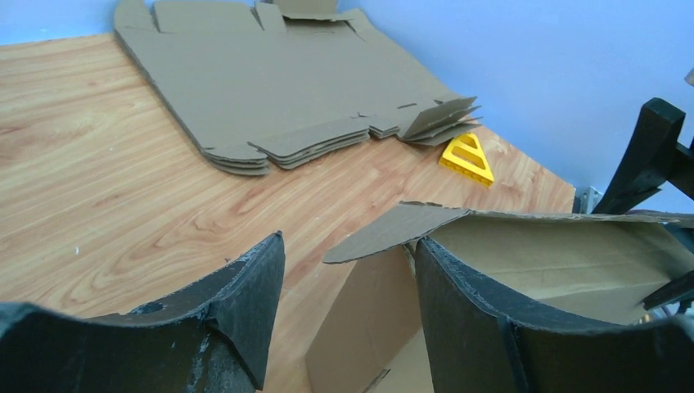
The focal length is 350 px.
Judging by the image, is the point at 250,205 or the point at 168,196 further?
the point at 250,205

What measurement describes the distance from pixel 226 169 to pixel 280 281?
293mm

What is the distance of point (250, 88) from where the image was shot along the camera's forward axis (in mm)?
510

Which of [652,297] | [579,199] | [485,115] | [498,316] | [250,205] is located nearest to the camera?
[498,316]

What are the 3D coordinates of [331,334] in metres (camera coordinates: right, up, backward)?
(-0.016, -0.097, -0.253)

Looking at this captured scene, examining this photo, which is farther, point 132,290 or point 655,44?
point 655,44

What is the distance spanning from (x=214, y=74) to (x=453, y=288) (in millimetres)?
505

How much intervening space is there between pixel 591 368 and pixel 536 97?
2.552ft

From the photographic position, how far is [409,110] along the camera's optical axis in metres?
0.645

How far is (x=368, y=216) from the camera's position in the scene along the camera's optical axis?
0.439m

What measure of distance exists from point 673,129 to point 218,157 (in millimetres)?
395

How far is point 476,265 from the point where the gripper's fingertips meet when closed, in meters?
0.066

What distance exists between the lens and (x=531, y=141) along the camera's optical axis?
2.464 ft

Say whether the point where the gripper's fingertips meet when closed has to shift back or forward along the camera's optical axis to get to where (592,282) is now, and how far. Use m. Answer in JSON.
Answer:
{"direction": "forward", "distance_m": 0.049}

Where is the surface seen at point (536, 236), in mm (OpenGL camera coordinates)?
(105, -21, -202)

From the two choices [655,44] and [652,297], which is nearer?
[652,297]

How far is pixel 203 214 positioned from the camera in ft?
1.172

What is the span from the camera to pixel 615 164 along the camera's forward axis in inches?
27.03

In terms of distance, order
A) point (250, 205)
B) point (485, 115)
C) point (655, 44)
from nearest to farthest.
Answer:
point (250, 205), point (655, 44), point (485, 115)

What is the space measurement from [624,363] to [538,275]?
0.523 feet

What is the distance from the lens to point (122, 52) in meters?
0.474

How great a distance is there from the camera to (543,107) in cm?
70.9

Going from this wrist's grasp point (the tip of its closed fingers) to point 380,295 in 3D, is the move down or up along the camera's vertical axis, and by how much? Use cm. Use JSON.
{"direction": "down", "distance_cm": 3.6}

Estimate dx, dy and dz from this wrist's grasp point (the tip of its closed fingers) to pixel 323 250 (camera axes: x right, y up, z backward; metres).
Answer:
(-0.031, -0.037, -0.232)

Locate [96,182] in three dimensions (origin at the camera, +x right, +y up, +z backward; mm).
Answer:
(-247, 17, -337)

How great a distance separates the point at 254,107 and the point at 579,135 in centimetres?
62.2

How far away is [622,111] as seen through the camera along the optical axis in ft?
2.104
